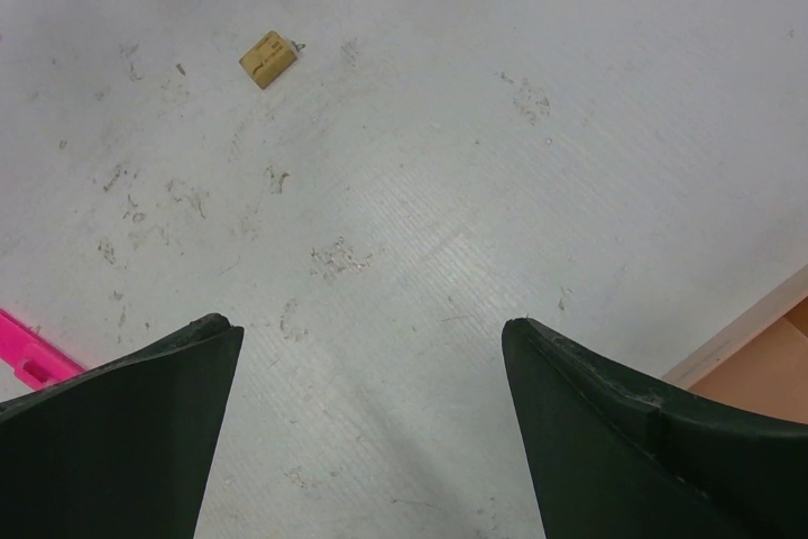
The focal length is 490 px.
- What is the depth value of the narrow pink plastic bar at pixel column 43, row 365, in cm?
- 31.9 centimetres, roughly.
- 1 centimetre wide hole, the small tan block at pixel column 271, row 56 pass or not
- no
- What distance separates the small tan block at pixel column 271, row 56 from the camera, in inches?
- The camera is 12.5 inches from the small tan block at pixel column 271, row 56.
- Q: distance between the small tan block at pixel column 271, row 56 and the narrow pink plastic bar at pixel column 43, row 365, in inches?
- Around 10.0 inches, point to point.
